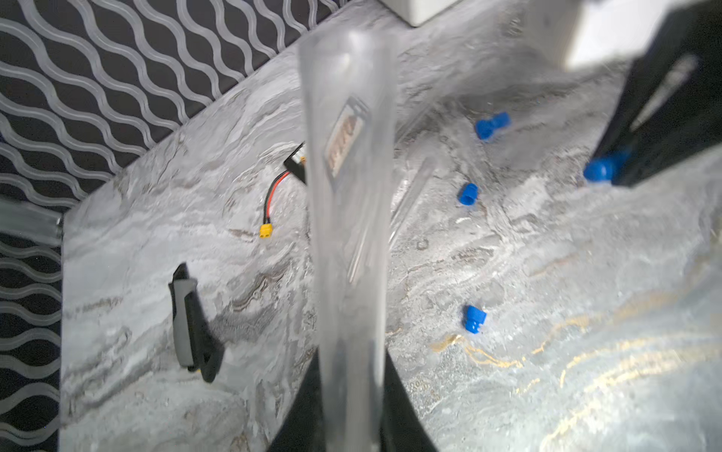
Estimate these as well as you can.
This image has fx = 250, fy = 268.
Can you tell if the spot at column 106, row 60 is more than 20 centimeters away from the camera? yep
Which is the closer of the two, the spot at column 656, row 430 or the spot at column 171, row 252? That's the spot at column 656, row 430.
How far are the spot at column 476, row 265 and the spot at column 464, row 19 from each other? Around 37.8 centimeters.
